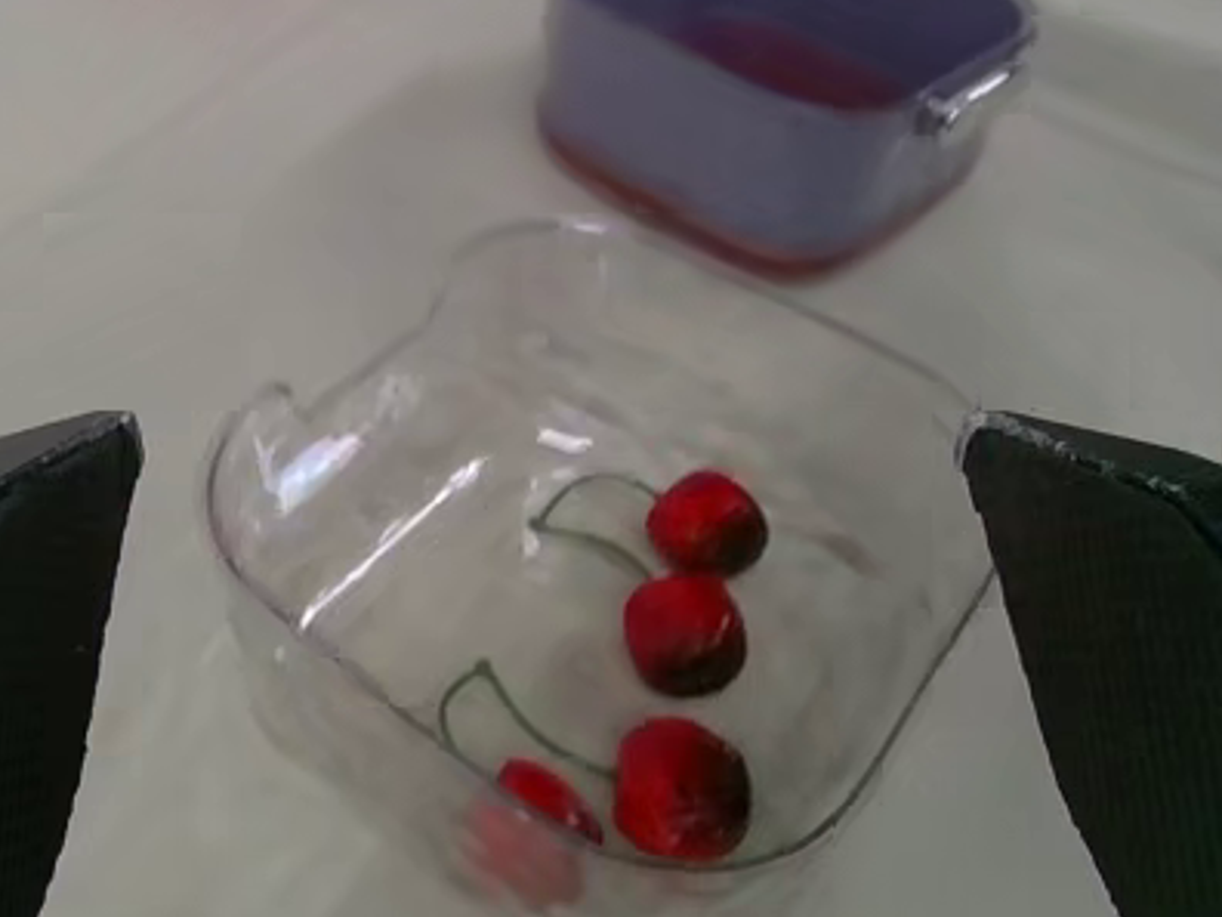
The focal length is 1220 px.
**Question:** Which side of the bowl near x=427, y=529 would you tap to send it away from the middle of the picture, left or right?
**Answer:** right

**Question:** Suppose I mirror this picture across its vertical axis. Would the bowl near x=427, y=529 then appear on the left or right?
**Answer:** right

